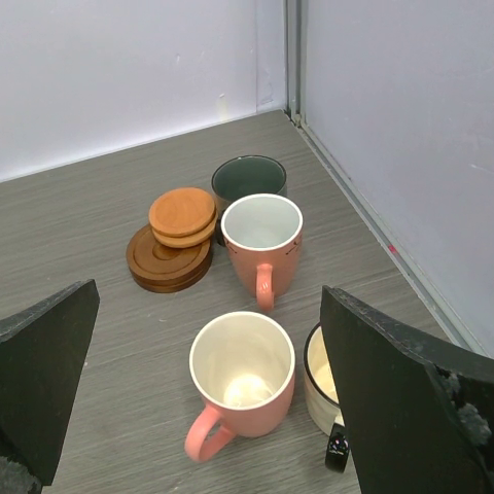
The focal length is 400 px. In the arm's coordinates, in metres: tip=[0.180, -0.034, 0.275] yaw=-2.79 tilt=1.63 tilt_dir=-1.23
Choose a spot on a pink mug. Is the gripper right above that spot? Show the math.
Pink mug: pixel (243, 352)
Where the gripper would land: (264, 480)
Error right in the picture ≈ -0.006 m
Error up in the picture ≈ 0.090 m
Picture right, in the arm's axes = (cos(yaw), sin(yaw)) = (cos(-2.79), sin(-2.79)) = (-0.939, -0.344)
Picture up, in the arm's axes = (-sin(yaw), cos(yaw)) = (0.344, -0.939)
Move = error right × picture right + error up × picture up = -0.006 × (-0.939, -0.344) + 0.090 × (0.344, -0.939) = (0.037, -0.082) m
Target = tip + move = (0.180, -0.034) + (0.037, -0.082) = (0.217, -0.116) m
Length of the move = √(0.037² + (-0.082)²) = 0.090 m
Lined up (within 0.02 m)? 0.090 ≥ 0.02, so no
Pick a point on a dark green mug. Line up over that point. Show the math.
Dark green mug: pixel (245, 175)
Where the gripper would land: (264, 480)
Error right in the picture ≈ 0.010 m (measured in the arm's xy plane; from this camera angle, the point appears left of the landing spot)
Error up in the picture ≈ 0.327 m
Picture right, in the arm's axes = (cos(yaw), sin(yaw)) = (cos(-2.79), sin(-2.79)) = (-0.939, -0.344)
Picture up, in the arm's axes = (-sin(yaw), cos(yaw)) = (0.344, -0.939)
Move = error right × picture right + error up × picture up = 0.010 × (-0.939, -0.344) + 0.327 × (0.344, -0.939) = (0.103, -0.310) m
Target = tip + move = (0.180, -0.034) + (0.103, -0.310) = (0.283, -0.344) m
Length of the move = √(0.103² + (-0.310)²) = 0.327 m
Lined up before moving (within 0.02 m)? 0.327 ≥ 0.02, so no
